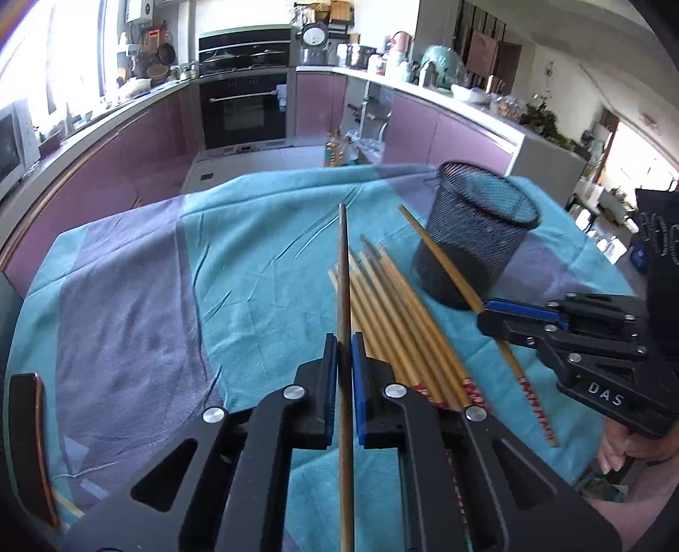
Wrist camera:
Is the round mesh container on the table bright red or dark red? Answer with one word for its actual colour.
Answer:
Black
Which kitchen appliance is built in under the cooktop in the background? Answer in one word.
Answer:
Oven
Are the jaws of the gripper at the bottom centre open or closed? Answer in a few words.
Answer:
Closed on a thin stick
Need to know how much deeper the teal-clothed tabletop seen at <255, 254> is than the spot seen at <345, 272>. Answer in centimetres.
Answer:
6.3 cm
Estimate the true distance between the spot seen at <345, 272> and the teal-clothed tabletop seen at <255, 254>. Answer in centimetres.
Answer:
10.2 cm
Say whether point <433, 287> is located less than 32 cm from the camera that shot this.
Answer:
yes
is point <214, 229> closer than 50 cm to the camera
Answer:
yes
